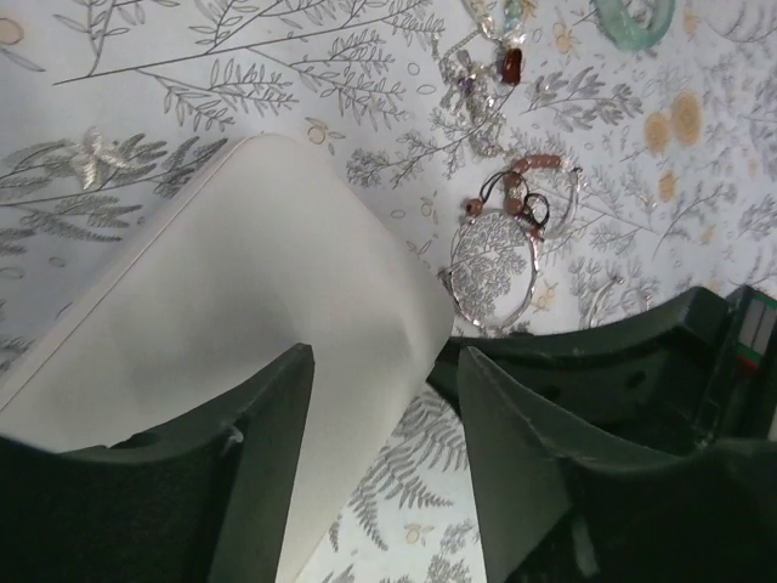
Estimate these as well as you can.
1. Going 20 inches along the direction the fingers point: short of the red stone at (514, 60) still? Return a boolean.
false
2. In which lateral direction, left or right, does the red stone at (514, 60) sit relative to the gripper?
right
3. Is the gripper's aim off the beige jewelry box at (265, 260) by no more than 0.69 inches? Return a boolean.
false
4. What's the z-distance of the beige jewelry box from the camera? I need it in inches. Leave out the unit.
6.0
